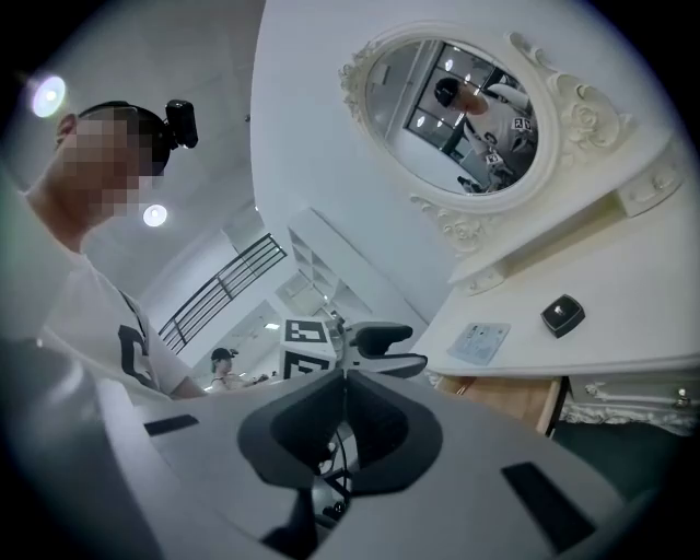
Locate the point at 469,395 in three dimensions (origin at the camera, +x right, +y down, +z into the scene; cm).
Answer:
(34.7, 30.7, 34.9)

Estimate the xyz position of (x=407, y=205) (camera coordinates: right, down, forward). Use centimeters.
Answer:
(26.7, -35.7, 65.6)

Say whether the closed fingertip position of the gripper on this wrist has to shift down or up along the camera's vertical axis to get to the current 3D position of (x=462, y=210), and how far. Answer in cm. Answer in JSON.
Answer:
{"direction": "up", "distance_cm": 30.4}

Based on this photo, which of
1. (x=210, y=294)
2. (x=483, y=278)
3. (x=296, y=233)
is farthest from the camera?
(x=210, y=294)

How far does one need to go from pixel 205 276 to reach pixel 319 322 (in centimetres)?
444.9

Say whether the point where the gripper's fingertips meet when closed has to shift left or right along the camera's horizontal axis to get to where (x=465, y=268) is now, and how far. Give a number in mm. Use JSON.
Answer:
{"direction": "right", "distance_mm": 430}

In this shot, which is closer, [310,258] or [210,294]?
[310,258]

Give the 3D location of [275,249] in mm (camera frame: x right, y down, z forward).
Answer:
(-1649, -844, 3583)

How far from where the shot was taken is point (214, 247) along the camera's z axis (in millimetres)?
3444

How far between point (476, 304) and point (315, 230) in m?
1.19

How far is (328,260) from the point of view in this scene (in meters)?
1.22

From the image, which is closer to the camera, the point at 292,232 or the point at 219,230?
the point at 292,232

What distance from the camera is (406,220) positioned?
72.5 cm

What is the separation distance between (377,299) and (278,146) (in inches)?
56.08

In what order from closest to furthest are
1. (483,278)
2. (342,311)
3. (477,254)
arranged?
(483,278) < (477,254) < (342,311)

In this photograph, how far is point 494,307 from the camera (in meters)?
0.36

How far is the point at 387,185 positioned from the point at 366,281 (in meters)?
0.69

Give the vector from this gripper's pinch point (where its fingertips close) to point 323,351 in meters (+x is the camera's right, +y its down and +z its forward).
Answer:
(-0.019, 0.019, 0.067)

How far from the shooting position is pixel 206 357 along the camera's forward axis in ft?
8.58

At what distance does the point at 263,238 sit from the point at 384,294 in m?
3.48

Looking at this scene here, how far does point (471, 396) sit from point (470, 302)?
30.3cm

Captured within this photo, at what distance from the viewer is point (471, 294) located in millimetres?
503

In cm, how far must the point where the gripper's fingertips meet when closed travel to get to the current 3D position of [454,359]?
39.7

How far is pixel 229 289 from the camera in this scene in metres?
3.11

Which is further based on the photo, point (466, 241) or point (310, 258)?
point (310, 258)

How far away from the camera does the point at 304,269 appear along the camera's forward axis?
190.5 cm

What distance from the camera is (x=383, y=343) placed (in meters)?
0.27
